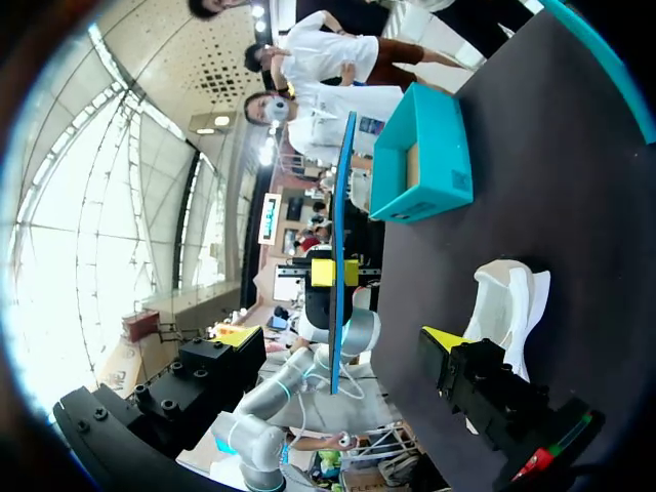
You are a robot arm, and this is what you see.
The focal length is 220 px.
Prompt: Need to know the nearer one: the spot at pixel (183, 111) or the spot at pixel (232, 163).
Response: The spot at pixel (183, 111)

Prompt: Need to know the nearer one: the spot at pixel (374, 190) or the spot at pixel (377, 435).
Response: The spot at pixel (374, 190)

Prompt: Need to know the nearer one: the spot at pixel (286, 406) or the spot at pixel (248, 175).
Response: The spot at pixel (286, 406)

